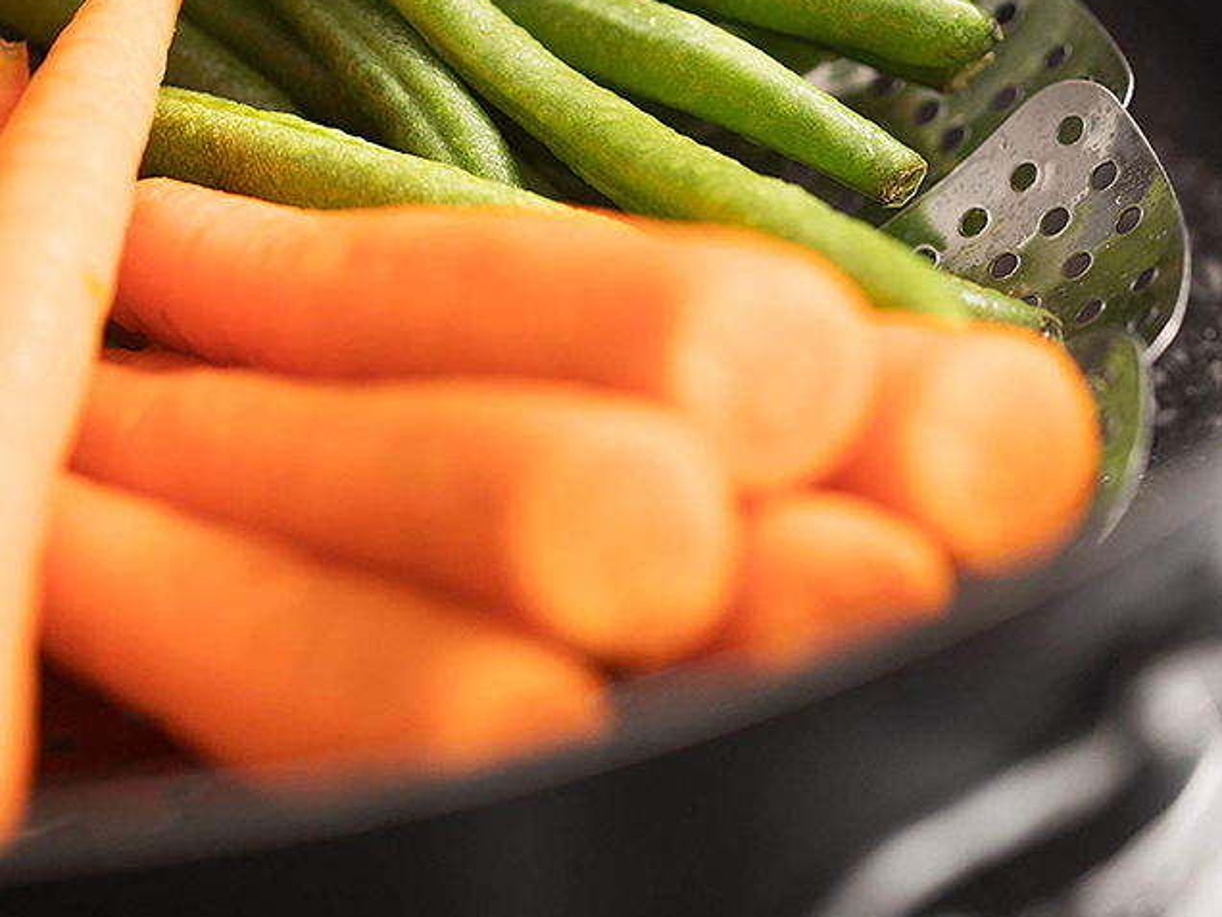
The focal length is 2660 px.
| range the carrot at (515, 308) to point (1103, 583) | 53 millimeters |
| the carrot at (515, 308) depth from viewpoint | 209 millimeters |
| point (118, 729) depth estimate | 227 millimeters |
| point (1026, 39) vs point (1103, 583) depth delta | 104 millimeters |
